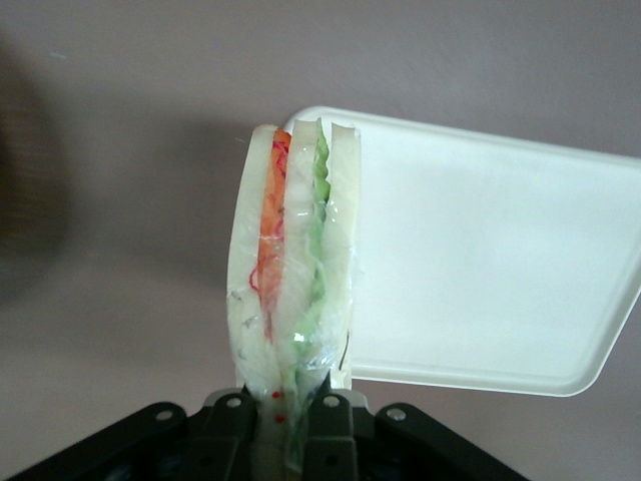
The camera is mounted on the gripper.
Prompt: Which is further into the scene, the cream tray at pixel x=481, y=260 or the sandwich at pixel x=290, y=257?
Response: the cream tray

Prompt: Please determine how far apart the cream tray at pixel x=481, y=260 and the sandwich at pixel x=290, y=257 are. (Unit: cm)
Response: It comes to 30 centimetres.

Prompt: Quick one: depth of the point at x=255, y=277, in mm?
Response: The depth is 140 millimetres.

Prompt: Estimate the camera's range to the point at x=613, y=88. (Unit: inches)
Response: Somewhere near 13 inches.

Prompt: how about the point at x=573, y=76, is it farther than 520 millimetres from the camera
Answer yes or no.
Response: No

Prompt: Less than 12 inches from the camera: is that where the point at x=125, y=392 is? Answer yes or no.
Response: No

